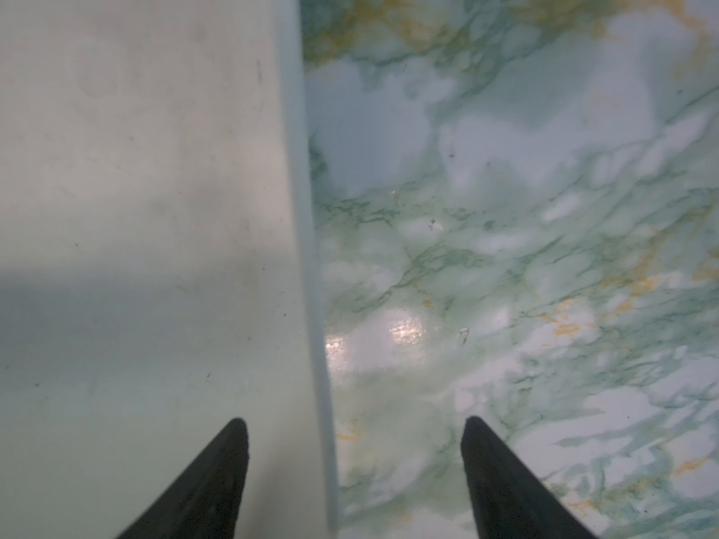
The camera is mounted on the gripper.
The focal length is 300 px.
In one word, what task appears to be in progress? Unclear
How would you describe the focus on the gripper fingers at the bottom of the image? The dark gripper fingers appear blurred and out of focus.
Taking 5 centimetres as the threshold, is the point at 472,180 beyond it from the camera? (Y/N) Y
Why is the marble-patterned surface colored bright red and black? It is not; it is green, white and gold.
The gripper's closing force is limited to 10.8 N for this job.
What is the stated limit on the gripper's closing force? 10.8 N
